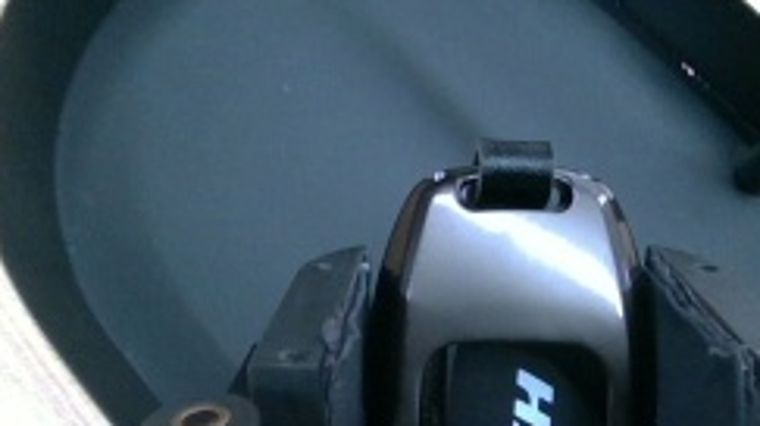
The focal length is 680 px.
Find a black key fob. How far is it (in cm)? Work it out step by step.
Position in the image: (508, 377)
Edge pixels: (370, 392), (648, 388)
Apparent span = √((648 - 370)² + (392 - 388)²) = 278 px
Real span ≈ 3.7 cm
Depth = focal length × real span / apparent span = 680 × 3.7 / 278 = 9.1 cm
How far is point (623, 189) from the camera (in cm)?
16.9
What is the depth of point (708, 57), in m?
0.166
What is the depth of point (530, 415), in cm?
8.7
